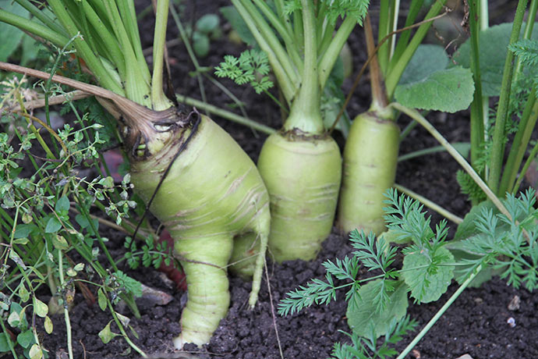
viewer distance to the feathery green foliage at 247,69	62 centimetres
the small green root vegetable at 206,217_width	8 centimetres
the small green root vegetable at 206,217 observed depth	61 centimetres
